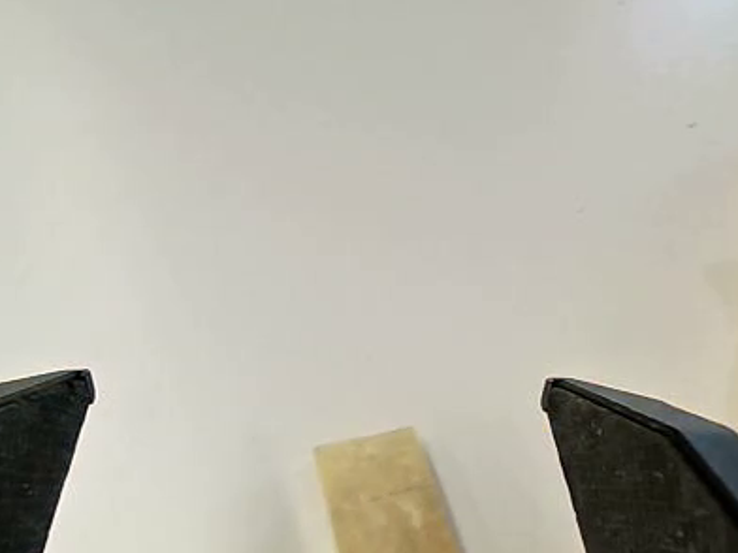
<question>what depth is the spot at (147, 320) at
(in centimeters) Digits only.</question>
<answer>17.1</answer>
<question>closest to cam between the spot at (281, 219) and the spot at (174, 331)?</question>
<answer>spot at (174, 331)</answer>
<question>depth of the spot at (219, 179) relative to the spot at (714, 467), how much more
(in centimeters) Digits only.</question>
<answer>14.7</answer>
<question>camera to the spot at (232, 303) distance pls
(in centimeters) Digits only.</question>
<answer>17.5</answer>
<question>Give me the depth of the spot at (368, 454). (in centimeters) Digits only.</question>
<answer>13.6</answer>
